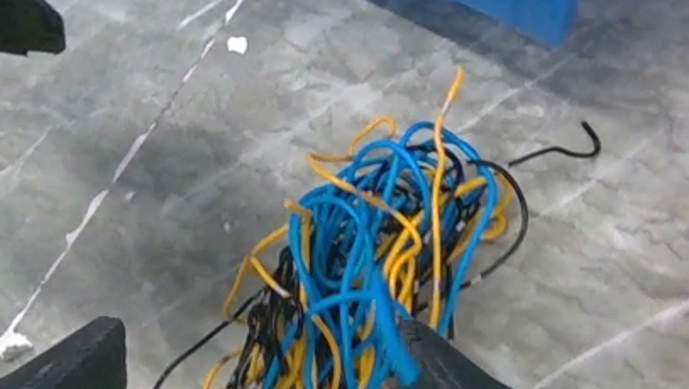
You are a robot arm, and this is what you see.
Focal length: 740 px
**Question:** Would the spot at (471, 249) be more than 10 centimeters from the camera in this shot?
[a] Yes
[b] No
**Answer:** a

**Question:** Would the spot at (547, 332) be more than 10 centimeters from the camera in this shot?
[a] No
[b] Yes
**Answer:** b

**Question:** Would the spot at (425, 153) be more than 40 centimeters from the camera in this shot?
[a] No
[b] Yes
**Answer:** a

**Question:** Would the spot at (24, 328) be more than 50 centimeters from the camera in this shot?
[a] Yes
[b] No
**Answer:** b

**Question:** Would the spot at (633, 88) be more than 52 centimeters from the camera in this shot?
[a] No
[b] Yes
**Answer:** a

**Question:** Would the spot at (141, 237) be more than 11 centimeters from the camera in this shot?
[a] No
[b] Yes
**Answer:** b

